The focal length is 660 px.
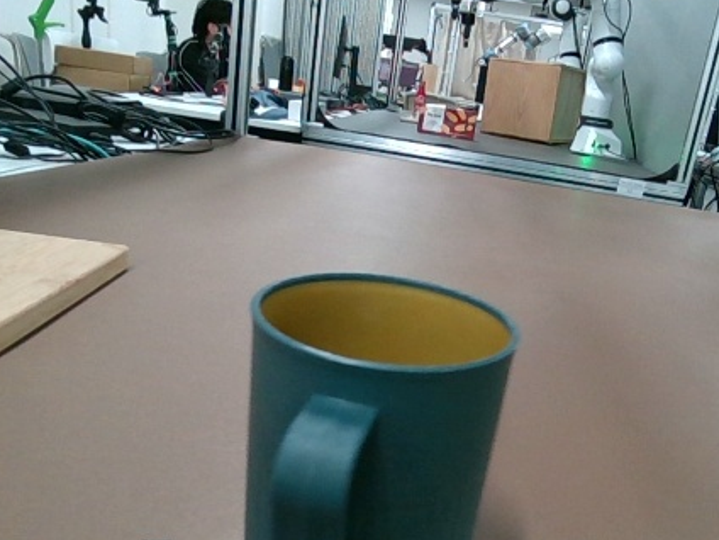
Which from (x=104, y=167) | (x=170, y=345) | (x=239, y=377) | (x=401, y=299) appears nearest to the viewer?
(x=401, y=299)

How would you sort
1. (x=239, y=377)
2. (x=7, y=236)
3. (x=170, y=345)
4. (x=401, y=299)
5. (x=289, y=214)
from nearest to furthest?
(x=401, y=299) < (x=239, y=377) < (x=170, y=345) < (x=7, y=236) < (x=289, y=214)

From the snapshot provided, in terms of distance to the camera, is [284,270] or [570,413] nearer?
[570,413]

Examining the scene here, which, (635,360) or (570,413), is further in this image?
(635,360)

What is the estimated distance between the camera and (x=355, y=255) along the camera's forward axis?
636 mm

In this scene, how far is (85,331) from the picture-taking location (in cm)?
38.8

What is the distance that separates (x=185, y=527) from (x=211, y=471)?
0.121 ft

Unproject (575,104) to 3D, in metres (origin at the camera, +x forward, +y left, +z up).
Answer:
(2.621, -0.872, 0.665)

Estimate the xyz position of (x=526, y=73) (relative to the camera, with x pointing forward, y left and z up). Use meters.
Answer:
(2.624, -0.670, 0.781)

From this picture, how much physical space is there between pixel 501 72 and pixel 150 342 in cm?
256.2

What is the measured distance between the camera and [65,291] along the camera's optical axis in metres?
0.412

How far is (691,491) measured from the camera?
29.0 cm

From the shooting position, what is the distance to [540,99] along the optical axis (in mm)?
2587

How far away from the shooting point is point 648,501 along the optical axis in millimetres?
279

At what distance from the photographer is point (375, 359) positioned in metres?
0.237

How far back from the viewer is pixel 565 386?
395 mm

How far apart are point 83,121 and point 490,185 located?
2.388 feet

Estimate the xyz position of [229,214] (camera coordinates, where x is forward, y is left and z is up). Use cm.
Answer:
(73.7, 14.0, 5.9)

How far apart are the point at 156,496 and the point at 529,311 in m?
0.363

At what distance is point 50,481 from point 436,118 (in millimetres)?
2242

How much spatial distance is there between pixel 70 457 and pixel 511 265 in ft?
1.638

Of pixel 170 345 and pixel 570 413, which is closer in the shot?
pixel 570 413

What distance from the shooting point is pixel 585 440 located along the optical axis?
0.329 meters
